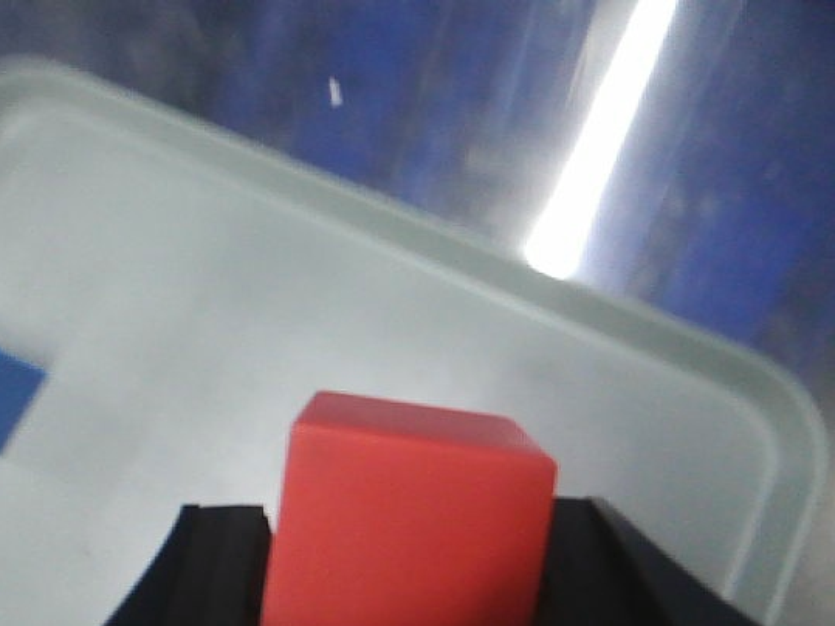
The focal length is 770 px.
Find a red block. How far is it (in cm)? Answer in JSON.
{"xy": [406, 569], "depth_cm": 9.4}
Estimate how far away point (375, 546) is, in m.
0.094
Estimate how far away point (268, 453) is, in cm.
26.7
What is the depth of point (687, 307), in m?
0.270
